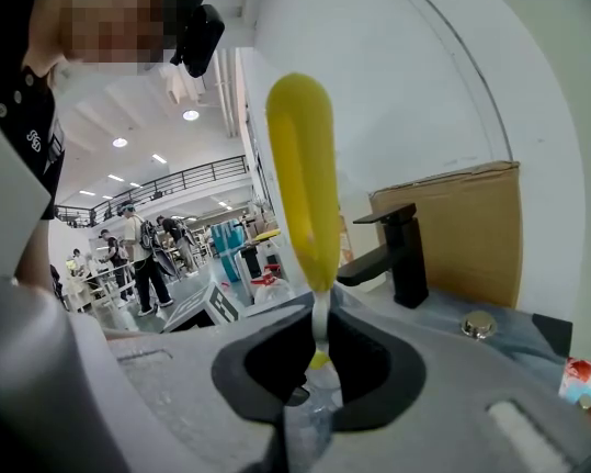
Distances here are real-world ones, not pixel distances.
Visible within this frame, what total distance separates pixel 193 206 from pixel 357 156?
6585 millimetres

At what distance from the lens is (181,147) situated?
16.409 ft

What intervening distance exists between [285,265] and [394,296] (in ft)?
3.478

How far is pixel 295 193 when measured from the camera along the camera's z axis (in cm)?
8.5

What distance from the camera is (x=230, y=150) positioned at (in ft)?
18.395

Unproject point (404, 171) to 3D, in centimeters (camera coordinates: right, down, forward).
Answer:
(24.2, -14.5, 30.5)

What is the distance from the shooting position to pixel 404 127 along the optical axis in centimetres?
26.1

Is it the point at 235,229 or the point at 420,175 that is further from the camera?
the point at 235,229

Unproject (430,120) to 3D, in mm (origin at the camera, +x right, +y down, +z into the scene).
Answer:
(244, -215, 200)

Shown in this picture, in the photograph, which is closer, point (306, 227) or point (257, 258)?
point (306, 227)

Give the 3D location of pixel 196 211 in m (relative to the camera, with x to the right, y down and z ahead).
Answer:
(-3.655, -0.878, 5.701)

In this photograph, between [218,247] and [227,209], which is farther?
[227,209]

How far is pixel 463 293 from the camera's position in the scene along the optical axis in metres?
0.193

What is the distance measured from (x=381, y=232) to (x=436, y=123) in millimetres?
245

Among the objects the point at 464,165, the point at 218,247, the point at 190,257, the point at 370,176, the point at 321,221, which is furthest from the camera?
the point at 190,257

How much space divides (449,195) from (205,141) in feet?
23.057

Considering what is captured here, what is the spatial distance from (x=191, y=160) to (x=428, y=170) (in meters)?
6.983

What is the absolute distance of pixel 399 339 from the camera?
0.196 ft

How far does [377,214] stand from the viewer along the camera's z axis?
8.51 inches

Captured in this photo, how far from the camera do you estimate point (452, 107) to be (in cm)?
15.2

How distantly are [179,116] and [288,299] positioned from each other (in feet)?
23.849

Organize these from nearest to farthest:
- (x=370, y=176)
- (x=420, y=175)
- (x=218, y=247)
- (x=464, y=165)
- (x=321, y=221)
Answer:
(x=321, y=221) < (x=464, y=165) < (x=420, y=175) < (x=370, y=176) < (x=218, y=247)

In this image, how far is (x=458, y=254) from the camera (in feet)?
0.645
